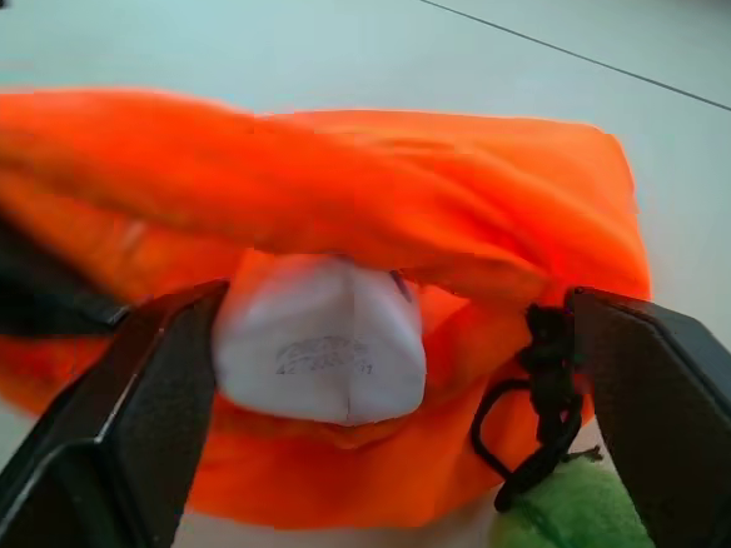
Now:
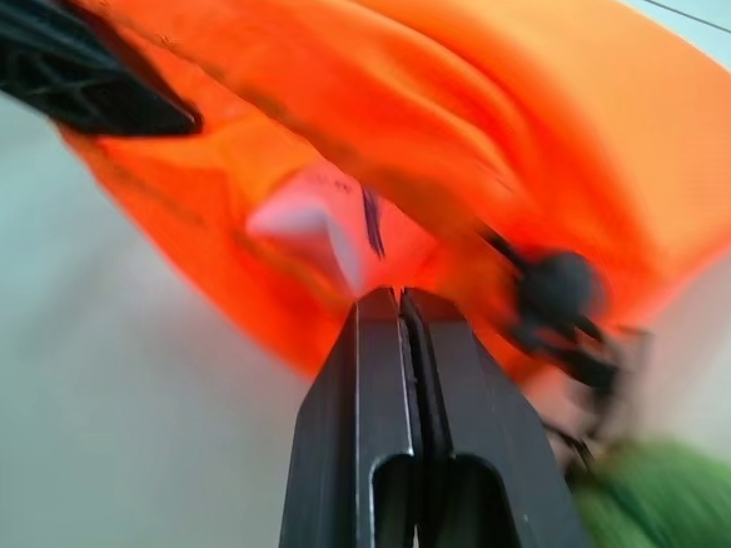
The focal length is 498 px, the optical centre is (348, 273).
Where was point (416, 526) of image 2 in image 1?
on the gripper
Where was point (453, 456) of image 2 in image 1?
on the gripper
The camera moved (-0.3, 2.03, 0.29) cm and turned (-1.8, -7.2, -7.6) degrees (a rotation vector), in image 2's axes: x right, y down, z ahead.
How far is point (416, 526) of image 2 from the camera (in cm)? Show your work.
Same point in image 1: it moves with the camera, so can't triangulate
Estimated depth ≈ 6.3 cm
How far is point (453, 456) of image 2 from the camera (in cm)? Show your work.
Same point in image 1: it moves with the camera, so can't triangulate
Estimated depth ≈ 5.7 cm
